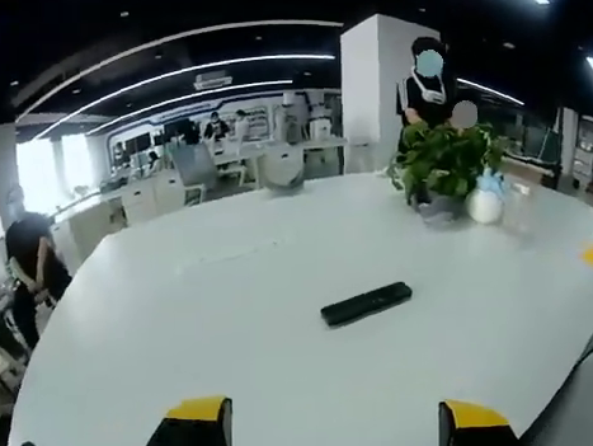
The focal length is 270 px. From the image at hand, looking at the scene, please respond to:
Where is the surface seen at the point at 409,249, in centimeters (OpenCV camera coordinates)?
(23.5, 5.2, 52.4)

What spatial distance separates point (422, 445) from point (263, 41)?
5.354 meters

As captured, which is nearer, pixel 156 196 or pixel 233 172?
pixel 156 196

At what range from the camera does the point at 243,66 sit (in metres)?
4.237

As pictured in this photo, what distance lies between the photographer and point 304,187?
106.9 centimetres

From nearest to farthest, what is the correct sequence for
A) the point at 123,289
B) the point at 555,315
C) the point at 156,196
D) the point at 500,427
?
the point at 500,427 < the point at 555,315 < the point at 123,289 < the point at 156,196

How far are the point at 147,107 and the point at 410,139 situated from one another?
5.120 metres

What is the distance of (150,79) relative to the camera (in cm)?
402.4

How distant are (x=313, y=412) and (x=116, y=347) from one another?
36.2 cm

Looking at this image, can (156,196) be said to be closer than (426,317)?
No

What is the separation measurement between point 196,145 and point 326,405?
2.574 m

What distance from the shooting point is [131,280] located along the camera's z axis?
1.860ft

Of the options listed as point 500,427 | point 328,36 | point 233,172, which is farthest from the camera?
point 328,36

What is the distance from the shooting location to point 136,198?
239.5 cm

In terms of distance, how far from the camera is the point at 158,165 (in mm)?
2676

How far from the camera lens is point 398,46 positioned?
2.247 metres

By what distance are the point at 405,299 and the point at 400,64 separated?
2809 mm

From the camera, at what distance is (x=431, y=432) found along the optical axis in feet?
0.588

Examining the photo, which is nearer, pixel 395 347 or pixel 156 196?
pixel 395 347

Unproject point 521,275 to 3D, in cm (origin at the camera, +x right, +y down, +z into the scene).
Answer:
(43.0, 8.4, 37.7)

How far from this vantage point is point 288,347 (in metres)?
0.330

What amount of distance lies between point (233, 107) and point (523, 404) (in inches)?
200.29

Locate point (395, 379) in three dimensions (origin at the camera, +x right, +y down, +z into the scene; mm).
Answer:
(111, 178, 254)
